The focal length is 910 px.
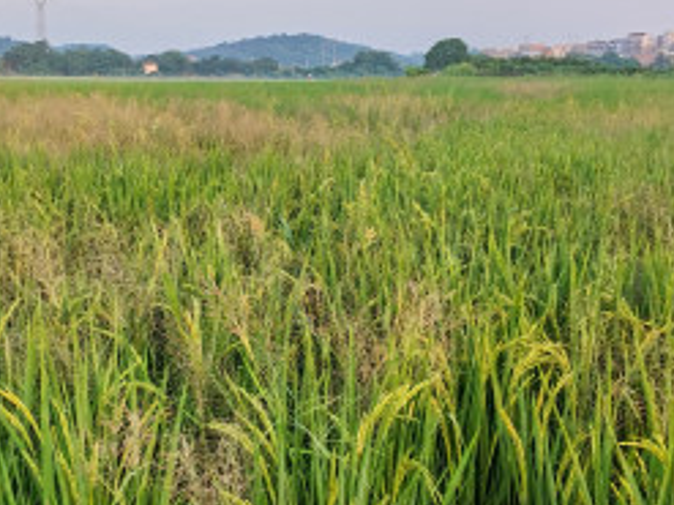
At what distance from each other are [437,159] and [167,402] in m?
4.46

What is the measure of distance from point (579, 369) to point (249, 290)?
3.51 ft

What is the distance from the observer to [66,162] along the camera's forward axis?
5895mm

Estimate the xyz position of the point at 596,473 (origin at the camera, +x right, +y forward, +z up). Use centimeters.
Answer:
(43, 162, -38)

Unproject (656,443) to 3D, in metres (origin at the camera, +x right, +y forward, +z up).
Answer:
(0.50, 1.57, -0.31)

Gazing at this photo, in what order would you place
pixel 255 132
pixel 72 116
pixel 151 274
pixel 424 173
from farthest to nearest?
pixel 72 116, pixel 255 132, pixel 424 173, pixel 151 274

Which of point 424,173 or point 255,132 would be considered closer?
point 424,173

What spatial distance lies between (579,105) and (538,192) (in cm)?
1105

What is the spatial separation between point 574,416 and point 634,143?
256 inches

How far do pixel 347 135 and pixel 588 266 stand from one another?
5.73m

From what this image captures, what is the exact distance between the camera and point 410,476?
1.72 meters

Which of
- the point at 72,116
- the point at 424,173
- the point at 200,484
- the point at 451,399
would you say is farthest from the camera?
the point at 72,116

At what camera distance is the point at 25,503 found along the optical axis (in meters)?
1.62

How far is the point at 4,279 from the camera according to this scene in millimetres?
2907

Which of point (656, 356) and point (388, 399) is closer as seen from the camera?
point (388, 399)

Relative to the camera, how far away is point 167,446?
168 cm

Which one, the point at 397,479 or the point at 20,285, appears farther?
the point at 20,285

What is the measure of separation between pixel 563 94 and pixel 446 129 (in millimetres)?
12635

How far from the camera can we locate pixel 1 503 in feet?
5.41

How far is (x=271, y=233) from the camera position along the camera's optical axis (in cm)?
373

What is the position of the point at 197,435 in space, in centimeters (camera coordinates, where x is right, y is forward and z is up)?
(-31, 195, -40)

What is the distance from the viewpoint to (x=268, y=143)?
7677 millimetres

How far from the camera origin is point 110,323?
7.95ft
